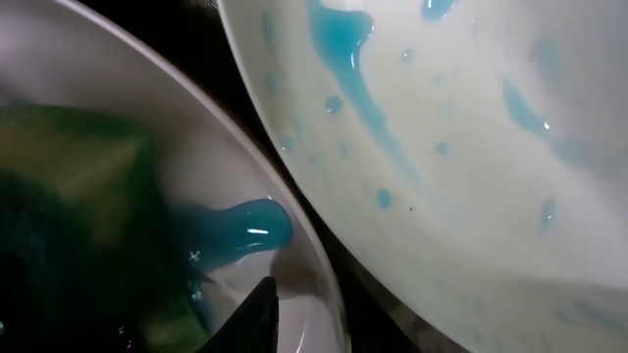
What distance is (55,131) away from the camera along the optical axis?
9.6 centimetres

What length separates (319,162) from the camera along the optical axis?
86mm

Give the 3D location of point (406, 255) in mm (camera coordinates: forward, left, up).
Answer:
(91, -27, -23)

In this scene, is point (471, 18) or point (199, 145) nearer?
point (471, 18)

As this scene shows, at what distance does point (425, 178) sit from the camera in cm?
8.3

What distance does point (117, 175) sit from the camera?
0.098 metres

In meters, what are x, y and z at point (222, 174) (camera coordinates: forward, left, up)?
(0.094, 0.026, 0.000)

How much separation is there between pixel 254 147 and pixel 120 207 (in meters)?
0.050

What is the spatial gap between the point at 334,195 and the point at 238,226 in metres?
0.032

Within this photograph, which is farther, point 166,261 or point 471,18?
point 166,261

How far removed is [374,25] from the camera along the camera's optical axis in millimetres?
71

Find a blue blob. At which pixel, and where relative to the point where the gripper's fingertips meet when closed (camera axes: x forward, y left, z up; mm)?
(240, 227), offset (3, 21, 19)

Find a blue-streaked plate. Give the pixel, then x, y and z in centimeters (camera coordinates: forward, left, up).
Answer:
(471, 147), at (7.9, -4.0, 0.7)

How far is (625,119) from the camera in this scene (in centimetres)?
6.9

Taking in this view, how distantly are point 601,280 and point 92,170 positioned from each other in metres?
0.147

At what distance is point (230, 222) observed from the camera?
3.87 inches

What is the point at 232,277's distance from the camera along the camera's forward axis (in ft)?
0.347

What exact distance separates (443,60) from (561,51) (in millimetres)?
24
